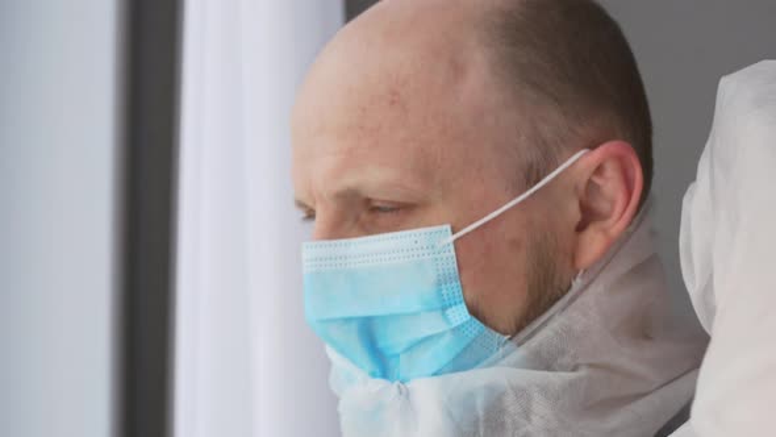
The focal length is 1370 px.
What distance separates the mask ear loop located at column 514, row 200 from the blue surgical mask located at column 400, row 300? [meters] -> It comes to 0.075 m.
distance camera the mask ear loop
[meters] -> 0.682 m or so.
